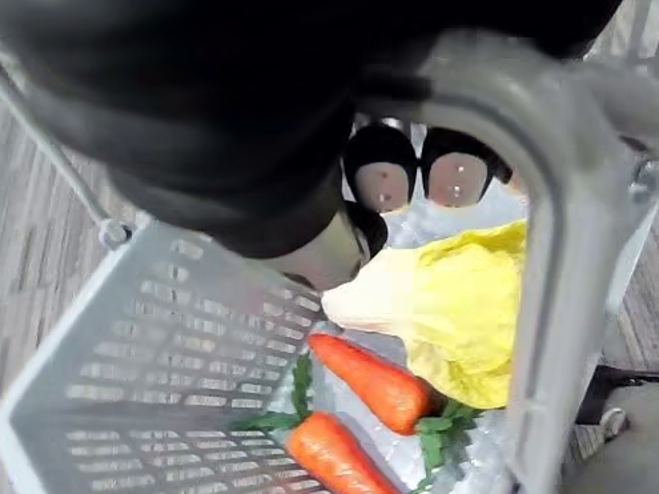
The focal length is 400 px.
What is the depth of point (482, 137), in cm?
6.8
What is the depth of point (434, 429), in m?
0.35
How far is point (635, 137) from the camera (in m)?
0.08
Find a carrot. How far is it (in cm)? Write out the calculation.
Pixel: (396, 394)
Opposite edges: (308, 339), (423, 416)
Span in pixels = sqrt((423 - 308)^2 + (416 - 339)^2) = 138 px
Real span: about 13.0 cm
Distance = focal length * real span / span in pixels = 400 * 13.0 / 138 = 37.7 cm
